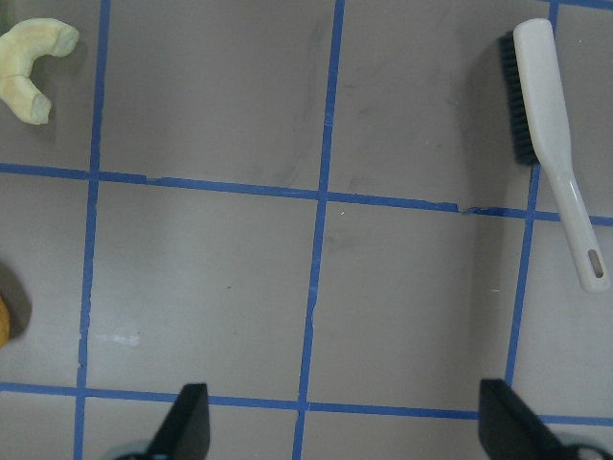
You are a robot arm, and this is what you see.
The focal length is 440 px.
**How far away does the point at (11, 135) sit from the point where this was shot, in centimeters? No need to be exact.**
46cm

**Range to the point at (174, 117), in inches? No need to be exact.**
18in

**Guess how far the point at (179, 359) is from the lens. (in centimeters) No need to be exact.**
49cm

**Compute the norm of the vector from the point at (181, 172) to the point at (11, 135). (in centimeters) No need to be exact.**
18cm

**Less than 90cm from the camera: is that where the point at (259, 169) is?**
yes

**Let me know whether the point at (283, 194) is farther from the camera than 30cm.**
yes

